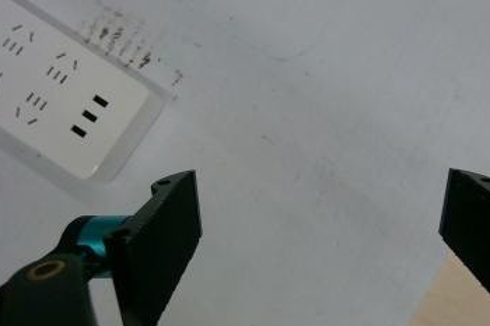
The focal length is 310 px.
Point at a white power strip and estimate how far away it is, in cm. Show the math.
Pixel: (70, 105)
Edges: (21, 141), (82, 47)
Span in the image = √((82 − 21)² + (141 − 47)²) = 112 px
Physical span ≈ 8.5 cm
Distance = focal length × physical span ÷ span in the image = 310 × 8.5 ÷ 112 = 23.5 cm
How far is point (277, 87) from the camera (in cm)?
26.5
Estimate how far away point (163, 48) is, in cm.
26.7
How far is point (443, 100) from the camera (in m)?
0.27
